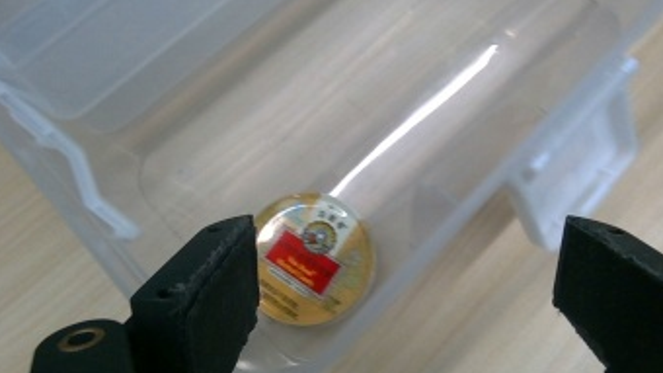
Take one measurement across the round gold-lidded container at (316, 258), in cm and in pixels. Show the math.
Actual size ≈ 6.7 cm
Edge pixels: (313, 193), (319, 322)
Size in the image = √((319 - 313)² + (322 - 193)²) = 129 px
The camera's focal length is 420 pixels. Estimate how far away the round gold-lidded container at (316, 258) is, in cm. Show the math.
Distance from the camera = focal length · actual size / size in the image = 420 · 6.7 / 129 = 21.8 cm
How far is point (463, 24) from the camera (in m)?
0.288
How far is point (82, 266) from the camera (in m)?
0.249
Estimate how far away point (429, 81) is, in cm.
27.6
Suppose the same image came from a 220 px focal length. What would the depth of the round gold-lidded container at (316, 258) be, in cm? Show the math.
Distance from the camera = focal length · actual size / size in the image = 220 · 6.7 / 129 = 11.4 cm
